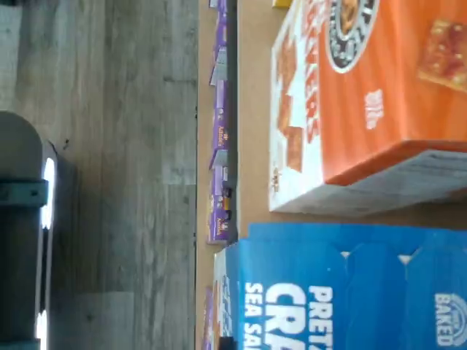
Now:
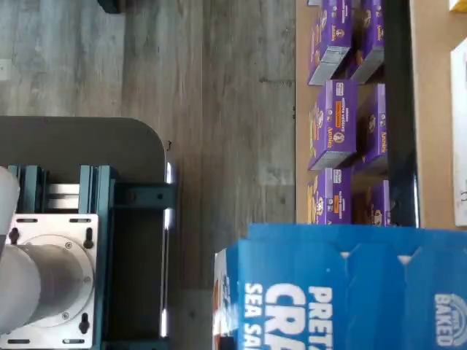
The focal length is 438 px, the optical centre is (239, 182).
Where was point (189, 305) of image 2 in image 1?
[85, 309]
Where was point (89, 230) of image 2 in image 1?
out of view
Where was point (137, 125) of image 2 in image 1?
[13, 118]
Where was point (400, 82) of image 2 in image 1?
[233, 75]
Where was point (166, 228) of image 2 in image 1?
[46, 227]
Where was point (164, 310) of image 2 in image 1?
[44, 312]
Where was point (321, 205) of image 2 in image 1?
[212, 202]
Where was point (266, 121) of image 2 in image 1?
[170, 120]
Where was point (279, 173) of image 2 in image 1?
[183, 173]
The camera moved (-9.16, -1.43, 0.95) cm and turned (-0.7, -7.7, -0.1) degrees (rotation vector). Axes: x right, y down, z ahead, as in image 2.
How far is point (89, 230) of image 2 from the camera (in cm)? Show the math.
In image 1: out of view, so can't triangulate
Depth by eye ≈ 63.6 cm
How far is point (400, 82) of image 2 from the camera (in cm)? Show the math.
In image 1: (233, 75)
Lens distortion: small
With the camera's turn undone = (233, 75) rotated by (0.7, 7.7, 0.1) degrees = (292, 69)
Disparity in x = 292 - 400 = -108 px
Pixels from centre = 292 - 239 = 53 px
Depth = (focal length * move right - pixels from centre * move ahead) / disparity = (438 * (-9.16) - 53 * 0.95) / (-108) = (-4012.08 - 50.35) / (-108) = -4062.43 / (-108) = 37.6 cm
